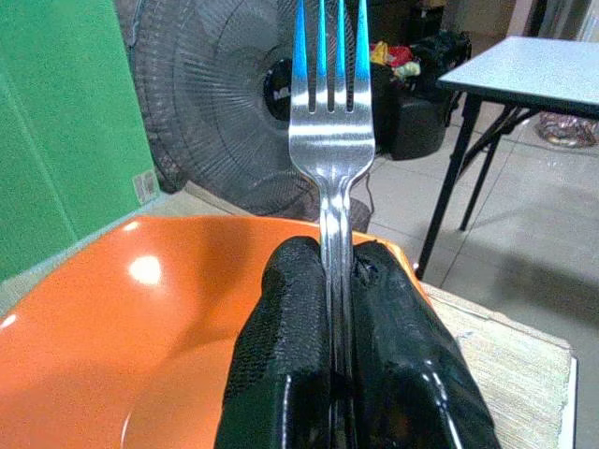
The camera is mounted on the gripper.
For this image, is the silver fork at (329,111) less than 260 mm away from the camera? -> yes
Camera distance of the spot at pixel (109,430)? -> ~177 mm
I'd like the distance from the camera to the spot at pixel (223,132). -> ~541 mm
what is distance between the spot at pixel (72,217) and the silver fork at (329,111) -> ~254 mm
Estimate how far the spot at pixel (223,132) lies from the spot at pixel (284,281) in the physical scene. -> ~498 mm
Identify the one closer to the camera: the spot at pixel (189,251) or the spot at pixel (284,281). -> the spot at pixel (284,281)
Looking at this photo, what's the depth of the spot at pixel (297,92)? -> ~127 mm
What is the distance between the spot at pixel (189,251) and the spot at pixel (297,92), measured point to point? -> ~130 mm
